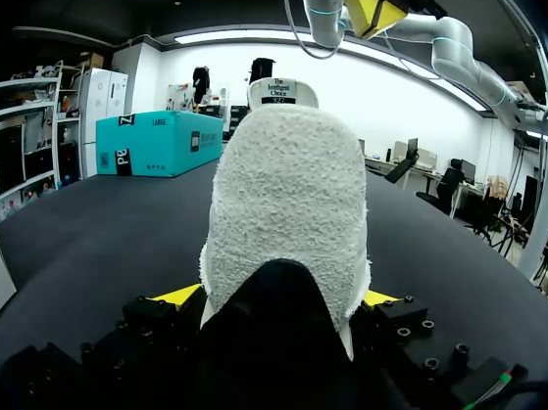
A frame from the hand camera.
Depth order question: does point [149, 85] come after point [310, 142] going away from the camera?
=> Yes.
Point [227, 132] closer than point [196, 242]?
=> No.
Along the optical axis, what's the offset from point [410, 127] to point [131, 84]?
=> -0.59 m.
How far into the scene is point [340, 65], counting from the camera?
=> 2.74 m.
